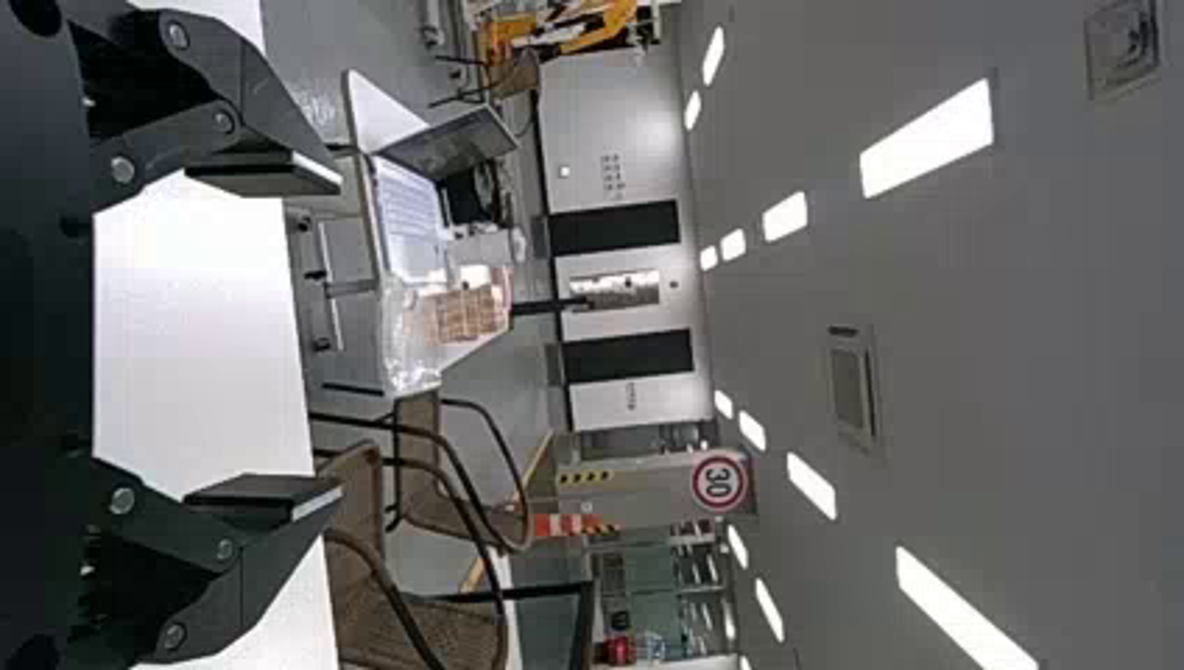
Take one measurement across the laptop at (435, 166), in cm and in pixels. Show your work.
Real span ≈ 30.8 cm
Opposite edges: (383, 255), (469, 111)
Apparent span = √((469 - 383)² + (255 - 111)²) = 168 px
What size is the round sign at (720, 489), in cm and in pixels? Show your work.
Real span ≈ 45.4 cm
Opposite edges: (720, 456), (720, 512)
Apparent span = 512 - 456 = 56 px
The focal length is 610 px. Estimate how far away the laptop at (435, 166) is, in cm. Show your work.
Depth = focal length × real span / apparent span = 610 × 30.8 / 168 = 111.8 cm
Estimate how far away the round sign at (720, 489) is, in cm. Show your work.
Depth = focal length × real span / apparent span = 610 × 45.4 / 56 = 494.5 cm
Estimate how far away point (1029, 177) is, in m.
2.271
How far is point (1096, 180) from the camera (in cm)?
196.6
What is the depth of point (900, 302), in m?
3.428
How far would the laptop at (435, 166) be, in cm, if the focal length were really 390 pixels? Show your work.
Depth = focal length × real span / apparent span = 390 × 30.8 / 168 = 71.5 cm
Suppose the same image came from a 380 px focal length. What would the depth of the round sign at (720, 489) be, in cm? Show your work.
Depth = focal length × real span / apparent span = 380 × 45.4 / 56 = 308.1 cm
